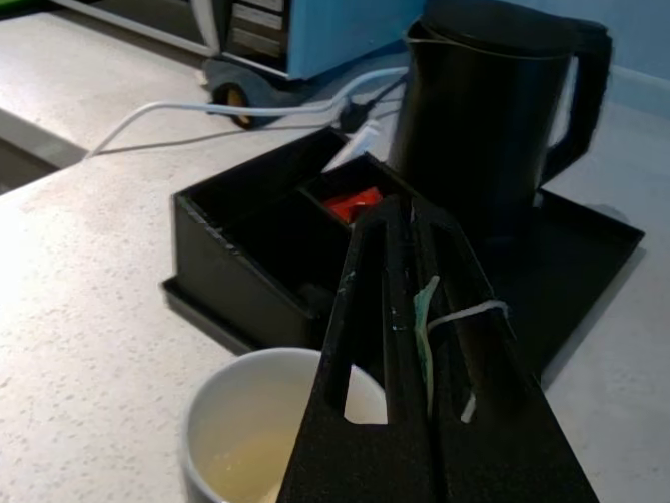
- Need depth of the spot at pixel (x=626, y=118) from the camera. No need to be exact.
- 86 cm.
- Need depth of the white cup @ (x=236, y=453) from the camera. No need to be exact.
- 31 cm.
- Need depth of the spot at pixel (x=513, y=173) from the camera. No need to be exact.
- 50 cm.
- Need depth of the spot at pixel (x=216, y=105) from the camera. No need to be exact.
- 67 cm.
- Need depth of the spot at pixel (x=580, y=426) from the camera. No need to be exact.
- 42 cm.
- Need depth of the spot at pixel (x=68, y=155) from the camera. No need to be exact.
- 66 cm.
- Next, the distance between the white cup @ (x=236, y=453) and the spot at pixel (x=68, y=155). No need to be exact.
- 46 cm.
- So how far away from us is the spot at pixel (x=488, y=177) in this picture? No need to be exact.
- 49 cm.
